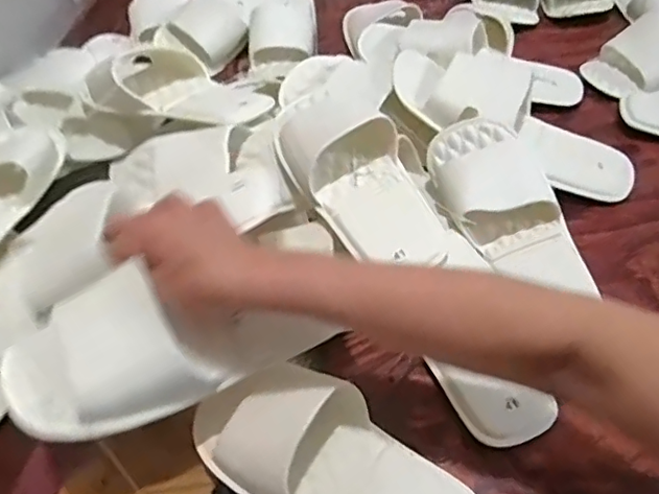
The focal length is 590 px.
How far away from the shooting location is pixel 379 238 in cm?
48.9

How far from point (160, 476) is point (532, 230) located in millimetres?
380

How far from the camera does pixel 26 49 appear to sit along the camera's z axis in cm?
95.1

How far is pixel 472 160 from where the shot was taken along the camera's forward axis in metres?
0.564

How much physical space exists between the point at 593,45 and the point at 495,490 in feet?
2.046

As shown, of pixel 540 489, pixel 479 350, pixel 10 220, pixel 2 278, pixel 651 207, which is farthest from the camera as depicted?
pixel 10 220

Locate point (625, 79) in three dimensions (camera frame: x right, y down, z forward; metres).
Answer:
(0.380, -0.212, 0.704)

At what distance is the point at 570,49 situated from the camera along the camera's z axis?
78.8 centimetres

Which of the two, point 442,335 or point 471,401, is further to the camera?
point 471,401

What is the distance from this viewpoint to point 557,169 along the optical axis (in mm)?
585

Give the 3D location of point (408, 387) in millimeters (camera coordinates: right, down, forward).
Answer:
(69, 117, 478)

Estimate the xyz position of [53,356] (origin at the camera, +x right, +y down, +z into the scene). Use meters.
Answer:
(-0.179, 0.074, 0.422)

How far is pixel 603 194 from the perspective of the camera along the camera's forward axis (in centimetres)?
57.6

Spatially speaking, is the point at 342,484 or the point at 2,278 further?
the point at 2,278

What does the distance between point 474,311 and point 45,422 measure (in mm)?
287

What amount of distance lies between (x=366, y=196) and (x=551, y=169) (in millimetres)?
211

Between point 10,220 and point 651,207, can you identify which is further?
point 10,220

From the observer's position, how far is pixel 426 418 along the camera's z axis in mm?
460

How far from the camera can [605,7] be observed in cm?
80.9

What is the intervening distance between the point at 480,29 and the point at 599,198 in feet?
0.954

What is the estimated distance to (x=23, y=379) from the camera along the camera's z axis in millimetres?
423

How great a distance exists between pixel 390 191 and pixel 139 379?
24.8cm

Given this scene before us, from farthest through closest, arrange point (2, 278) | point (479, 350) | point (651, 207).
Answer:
point (651, 207) > point (2, 278) > point (479, 350)
